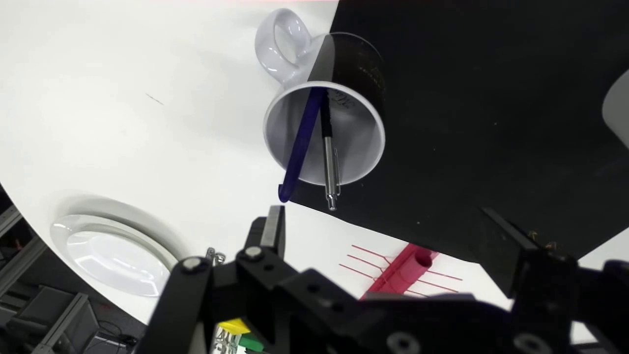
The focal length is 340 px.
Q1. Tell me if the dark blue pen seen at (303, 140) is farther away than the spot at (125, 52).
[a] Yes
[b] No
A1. b

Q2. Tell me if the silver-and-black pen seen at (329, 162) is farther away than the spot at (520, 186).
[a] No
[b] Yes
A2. a

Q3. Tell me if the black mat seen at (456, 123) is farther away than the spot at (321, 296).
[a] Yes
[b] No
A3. a

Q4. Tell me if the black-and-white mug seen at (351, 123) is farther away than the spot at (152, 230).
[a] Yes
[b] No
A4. b

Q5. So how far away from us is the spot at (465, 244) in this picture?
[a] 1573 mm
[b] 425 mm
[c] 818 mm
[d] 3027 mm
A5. b

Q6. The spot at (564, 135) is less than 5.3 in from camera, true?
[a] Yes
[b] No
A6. b

